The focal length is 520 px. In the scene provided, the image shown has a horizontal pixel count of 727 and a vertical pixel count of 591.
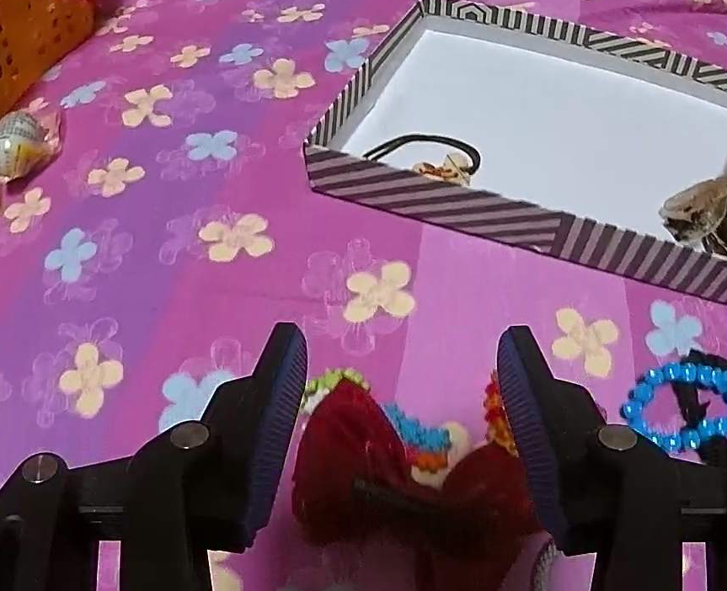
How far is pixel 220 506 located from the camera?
74 millimetres

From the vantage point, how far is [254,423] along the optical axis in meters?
0.089

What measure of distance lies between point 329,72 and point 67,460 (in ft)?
1.082

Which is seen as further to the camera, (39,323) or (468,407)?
(39,323)

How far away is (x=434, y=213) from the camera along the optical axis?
0.280 metres

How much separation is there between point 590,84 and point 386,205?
21.9 centimetres

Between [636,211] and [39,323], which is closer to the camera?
[39,323]

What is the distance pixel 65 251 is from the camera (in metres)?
0.289

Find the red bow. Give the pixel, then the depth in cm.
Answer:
(406, 487), 19.1 cm

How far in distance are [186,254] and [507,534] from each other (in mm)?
219

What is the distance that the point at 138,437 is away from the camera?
0.223 m

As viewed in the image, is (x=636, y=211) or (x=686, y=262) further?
(x=636, y=211)

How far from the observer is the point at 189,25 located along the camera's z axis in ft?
1.489

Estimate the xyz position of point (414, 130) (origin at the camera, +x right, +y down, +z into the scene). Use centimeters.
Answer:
(3.4, -11.1, 33.5)

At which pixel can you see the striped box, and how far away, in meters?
(574, 239), 0.252 meters

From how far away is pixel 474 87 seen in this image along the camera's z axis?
0.364m

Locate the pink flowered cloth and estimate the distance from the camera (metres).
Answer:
(152, 170), 0.327 metres

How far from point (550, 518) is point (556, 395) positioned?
0.99 inches

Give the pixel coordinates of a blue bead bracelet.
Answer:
(688, 410)

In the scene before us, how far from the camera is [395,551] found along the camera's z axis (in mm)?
193

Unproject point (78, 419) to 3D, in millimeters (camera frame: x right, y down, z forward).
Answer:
(-142, 66, 228)
